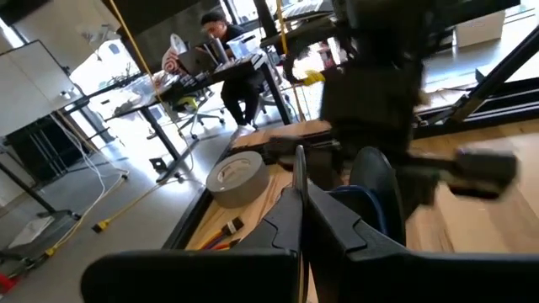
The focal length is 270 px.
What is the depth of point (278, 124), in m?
2.781
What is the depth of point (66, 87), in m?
3.607
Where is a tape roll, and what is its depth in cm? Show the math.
Location: (238, 178)
Edge pixels: (212, 193), (265, 167)
Apparent size = √((265 - 212)² + (193 - 167)²) = 59 px
Physical size ≈ 12.3 cm
Distance from the camera = focal length × physical size / apparent size = 270 × 12.3 / 59 = 56.3 cm
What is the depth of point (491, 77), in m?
0.446
